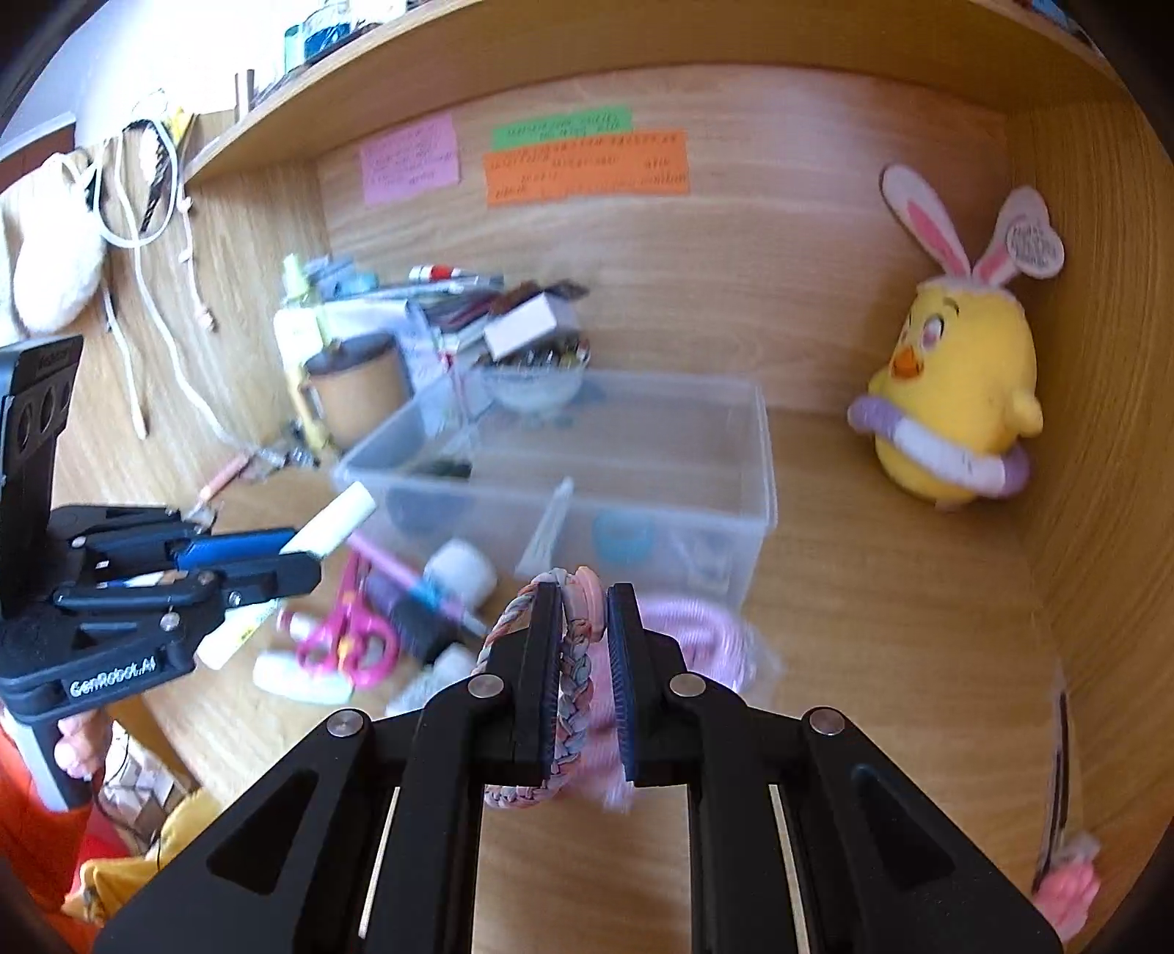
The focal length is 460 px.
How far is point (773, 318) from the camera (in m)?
0.379
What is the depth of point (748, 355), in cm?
40.9
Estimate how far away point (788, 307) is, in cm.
36.7
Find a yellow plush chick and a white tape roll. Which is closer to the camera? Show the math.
Yellow plush chick: at (960, 369), depth: about 21.3 cm
White tape roll: at (458, 568), depth: about 24.3 cm
Compare the depths: 21.3 < 24.3
Closer: yellow plush chick
